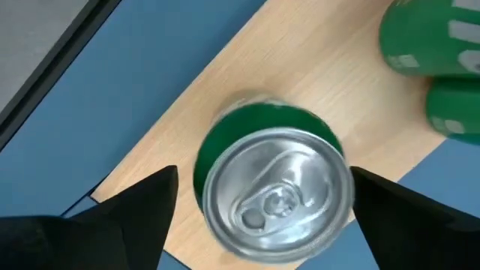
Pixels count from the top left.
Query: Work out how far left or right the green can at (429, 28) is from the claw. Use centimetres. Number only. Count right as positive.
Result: 9.3
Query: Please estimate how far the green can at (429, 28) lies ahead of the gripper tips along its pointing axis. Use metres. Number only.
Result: 0.052
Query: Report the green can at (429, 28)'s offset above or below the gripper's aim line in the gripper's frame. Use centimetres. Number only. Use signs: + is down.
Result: -6.5
